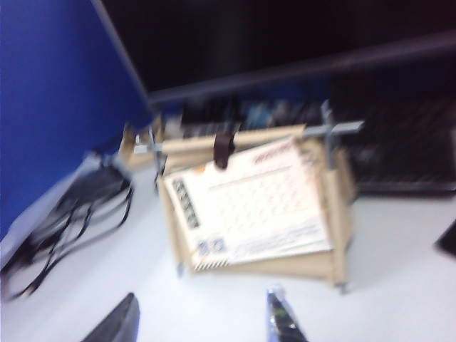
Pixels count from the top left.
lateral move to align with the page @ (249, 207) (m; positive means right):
0.022
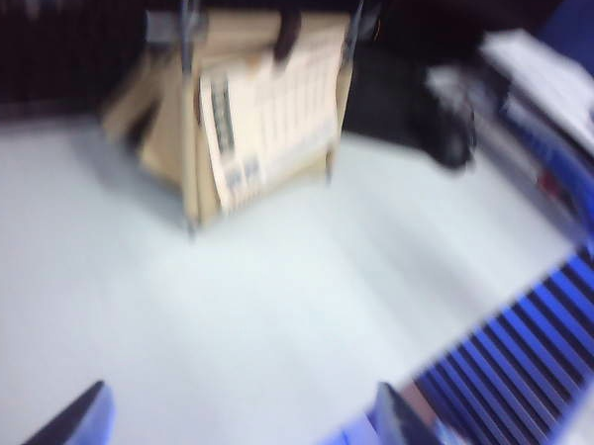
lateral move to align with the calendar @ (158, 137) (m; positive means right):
-0.084
